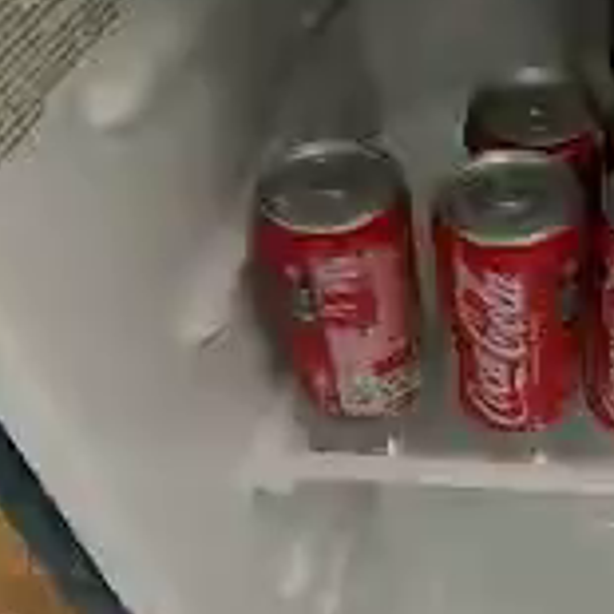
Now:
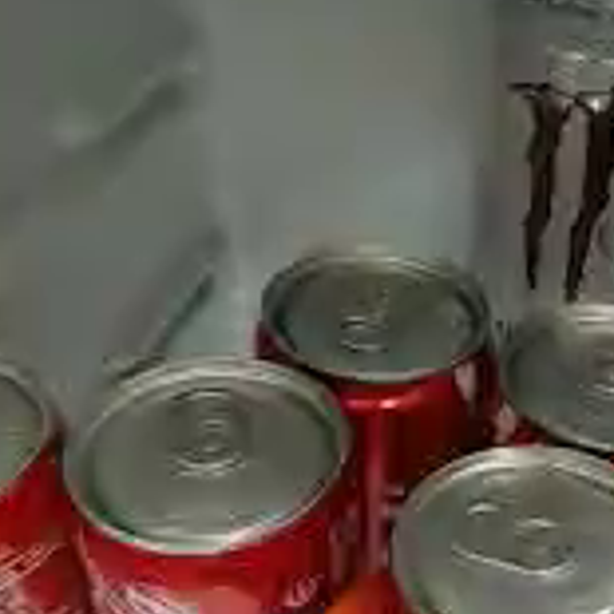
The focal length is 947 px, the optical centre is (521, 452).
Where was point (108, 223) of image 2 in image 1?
[330, 78]
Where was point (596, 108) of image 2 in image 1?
out of view
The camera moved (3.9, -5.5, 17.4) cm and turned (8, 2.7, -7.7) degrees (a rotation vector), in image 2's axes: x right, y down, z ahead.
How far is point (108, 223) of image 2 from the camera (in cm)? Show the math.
In image 1: (330, 78)
Lens distortion: small
Without the rotation = (330, 78) rotated by (-8, -2.7, 7.7) degrees = (334, 197)
Disparity in x = 334 - 108 = 226 px
Pixels from centre = 334 - 521 = -187 px
Depth = (focal length · move right - pixels from centre · move ahead) / disparity = (947 · 3.9 - (-187) · 17.4) / 226 = (3693.3 - (-3253.8)) / 226 = 6947.1 / 226 = 30.7 cm
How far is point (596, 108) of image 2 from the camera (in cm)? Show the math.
In image 1: out of view, so can't triangulate
Depth by eye ≈ 27.3 cm
